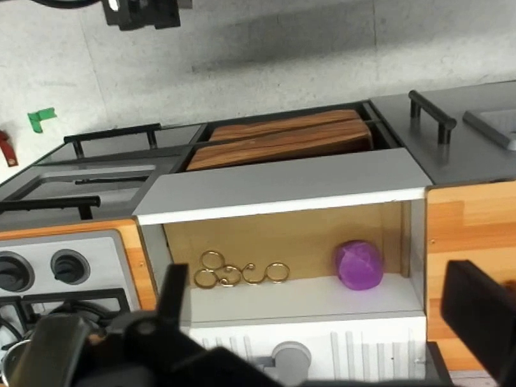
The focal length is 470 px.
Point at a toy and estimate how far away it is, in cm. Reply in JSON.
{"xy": [360, 265], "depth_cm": 61.7}
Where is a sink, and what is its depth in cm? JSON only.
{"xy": [290, 305], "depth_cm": 62.7}
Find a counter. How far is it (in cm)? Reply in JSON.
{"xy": [490, 223], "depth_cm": 50.1}
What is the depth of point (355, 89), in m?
1.041
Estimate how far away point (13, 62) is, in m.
1.093
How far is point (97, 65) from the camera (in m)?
1.078
